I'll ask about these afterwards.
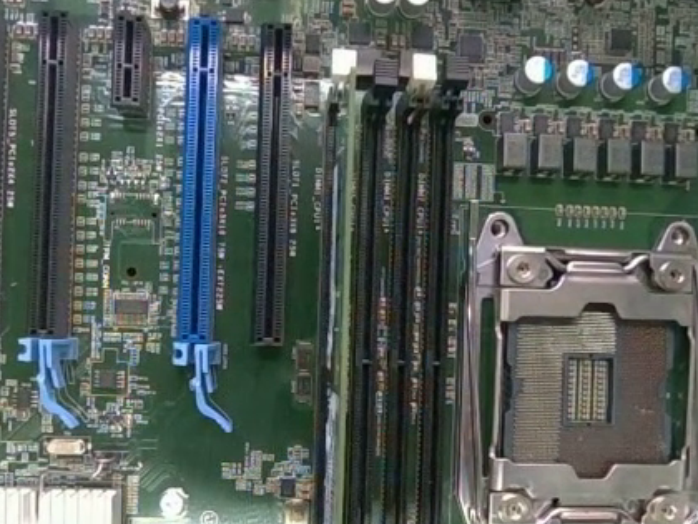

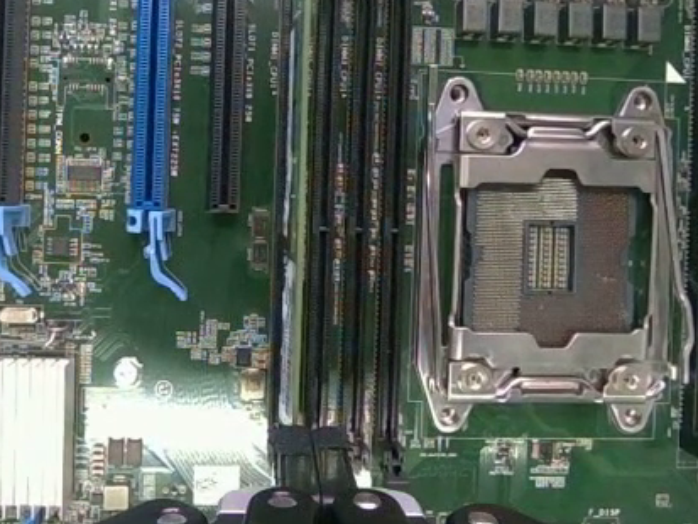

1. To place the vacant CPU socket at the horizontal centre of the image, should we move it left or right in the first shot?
left
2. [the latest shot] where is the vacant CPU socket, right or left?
right
